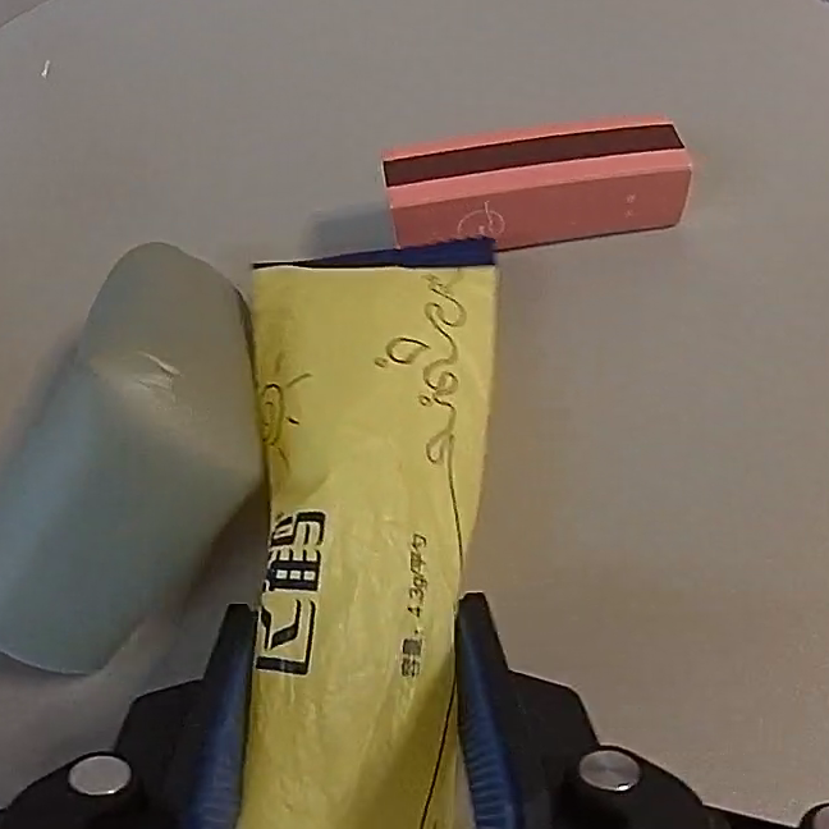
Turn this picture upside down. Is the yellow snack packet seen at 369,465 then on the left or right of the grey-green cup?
left
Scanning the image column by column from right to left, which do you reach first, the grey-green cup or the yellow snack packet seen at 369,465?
the yellow snack packet
